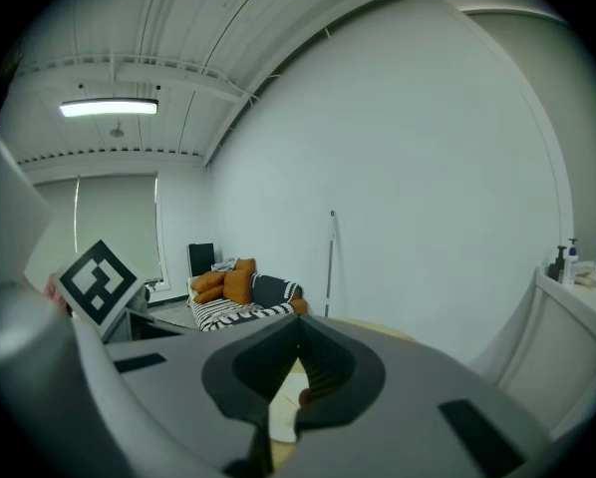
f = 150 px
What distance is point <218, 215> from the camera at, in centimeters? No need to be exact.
241 centimeters
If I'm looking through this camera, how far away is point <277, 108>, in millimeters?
1124 millimeters
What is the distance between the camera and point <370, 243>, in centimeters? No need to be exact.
71 centimeters
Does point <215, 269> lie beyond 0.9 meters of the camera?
yes
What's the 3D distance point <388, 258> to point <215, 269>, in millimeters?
1821 millimeters
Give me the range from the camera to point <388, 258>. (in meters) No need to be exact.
0.65 meters
